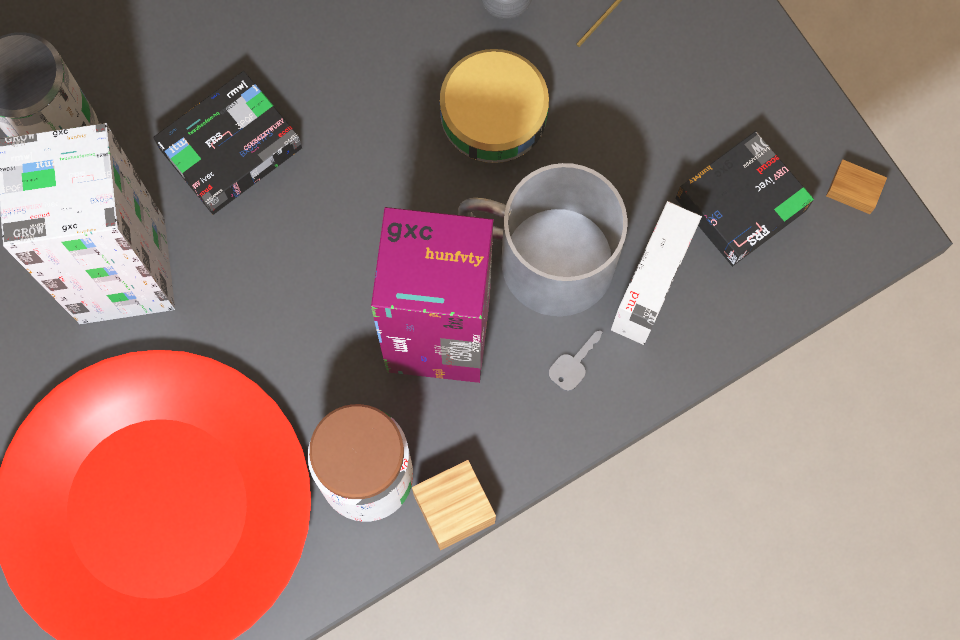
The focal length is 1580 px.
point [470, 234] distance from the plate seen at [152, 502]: 34.0 centimetres
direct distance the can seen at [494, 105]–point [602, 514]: 86.9 centimetres
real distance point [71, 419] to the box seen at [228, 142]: 24.2 centimetres
